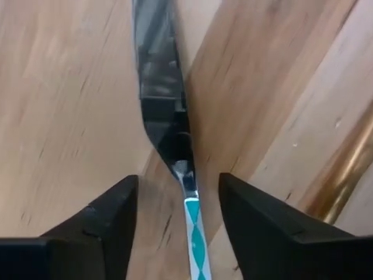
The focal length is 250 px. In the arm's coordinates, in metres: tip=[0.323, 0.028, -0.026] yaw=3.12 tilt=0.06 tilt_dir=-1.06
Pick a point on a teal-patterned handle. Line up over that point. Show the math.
Teal-patterned handle: at (193, 233)
Where the gripper would land: (181, 185)
Gap right in the picture ~ 0.005 m
Gap up in the picture ~ -0.015 m
Picture right, in the arm's axes = (cos(yaw), sin(yaw)) = (cos(3.12), sin(3.12)) = (-1.000, 0.022)
Picture up, in the arm's axes = (-sin(yaw), cos(yaw)) = (-0.022, -1.000)
Move = gap right * picture right + gap up * picture up = 0.005 * (-1.000, 0.022) + (-0.015) * (-0.022, -1.000) = (-0.005, 0.015) m
Goal = tip + move = (0.323, 0.028) + (-0.005, 0.015) = (0.318, 0.043) m
Length of the move = sqrt((-0.005)**2 + 0.015**2) = 0.016 m
Lined up before moving (within 0.02 m)? 0.016 < 0.02, so yes
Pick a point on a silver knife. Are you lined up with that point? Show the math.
Silver knife: at (160, 85)
Where the gripper would land: (181, 185)
Gap right in the picture ~ -0.008 m
Gap up in the picture ~ 0.044 m
Picture right, in the arm's axes = (cos(yaw), sin(yaw)) = (cos(3.12), sin(3.12)) = (-1.000, 0.022)
Picture up, in the arm's axes = (-sin(yaw), cos(yaw)) = (-0.022, -1.000)
Move = gap right * picture right + gap up * picture up = -0.008 * (-1.000, 0.022) + 0.044 * (-0.022, -1.000) = (0.007, -0.044) m
Goal = tip + move = (0.323, 0.028) + (0.007, -0.044) = (0.330, -0.016) m
Length of the move = sqrt(0.007**2 + (-0.044)**2) = 0.045 m
Lined up (within 0.02 m)? 0.045 >= 0.02, so no
